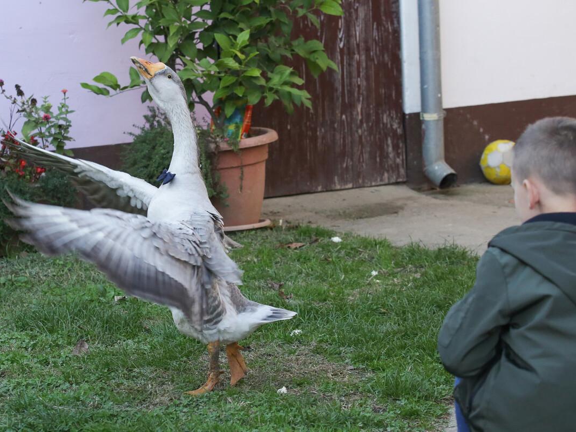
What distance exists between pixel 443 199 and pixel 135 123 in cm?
312

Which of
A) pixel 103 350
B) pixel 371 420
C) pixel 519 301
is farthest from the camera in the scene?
pixel 103 350

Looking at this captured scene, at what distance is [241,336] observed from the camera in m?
3.49

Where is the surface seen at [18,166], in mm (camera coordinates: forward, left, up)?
(5868, 2149, 398)

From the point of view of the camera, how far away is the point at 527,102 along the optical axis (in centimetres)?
803

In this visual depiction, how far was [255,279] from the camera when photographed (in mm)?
5098

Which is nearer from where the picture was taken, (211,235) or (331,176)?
(211,235)

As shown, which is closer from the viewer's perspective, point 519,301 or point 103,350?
point 519,301

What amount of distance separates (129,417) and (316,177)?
15.5 ft

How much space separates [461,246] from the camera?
18.9ft

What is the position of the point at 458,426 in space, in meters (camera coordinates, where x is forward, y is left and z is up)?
(2.47, -0.57, -0.71)

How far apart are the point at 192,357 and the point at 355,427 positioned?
117 centimetres

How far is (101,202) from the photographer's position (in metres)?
4.12

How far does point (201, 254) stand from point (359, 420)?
1.02m

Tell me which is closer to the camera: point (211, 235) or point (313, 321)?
point (211, 235)

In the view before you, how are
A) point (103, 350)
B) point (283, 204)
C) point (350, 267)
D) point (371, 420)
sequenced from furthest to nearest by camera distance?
point (283, 204) > point (350, 267) > point (103, 350) > point (371, 420)

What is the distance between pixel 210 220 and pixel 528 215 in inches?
64.9

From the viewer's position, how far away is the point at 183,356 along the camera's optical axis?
3996mm

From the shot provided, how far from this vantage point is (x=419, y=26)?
293 inches

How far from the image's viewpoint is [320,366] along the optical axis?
3865 mm

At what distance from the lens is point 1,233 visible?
565cm

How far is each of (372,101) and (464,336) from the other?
19.3 feet

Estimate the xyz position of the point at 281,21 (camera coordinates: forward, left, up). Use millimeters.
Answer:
(6203, 55, 1637)
